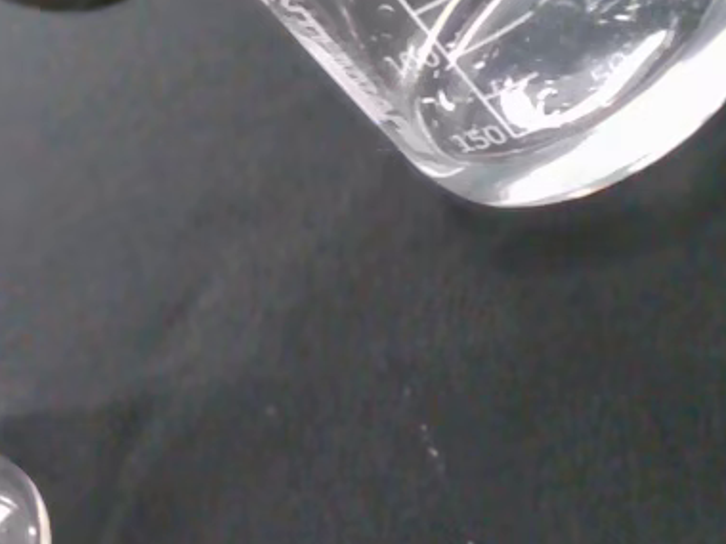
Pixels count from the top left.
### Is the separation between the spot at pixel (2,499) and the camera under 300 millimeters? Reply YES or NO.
YES

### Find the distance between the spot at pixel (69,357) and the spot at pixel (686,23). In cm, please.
13.5 centimeters

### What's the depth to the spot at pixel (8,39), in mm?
342 millimeters

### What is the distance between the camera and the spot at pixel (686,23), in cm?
16.1 centimeters

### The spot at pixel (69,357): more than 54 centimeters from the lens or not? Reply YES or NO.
NO

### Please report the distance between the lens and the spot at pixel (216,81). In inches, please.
10.2 inches

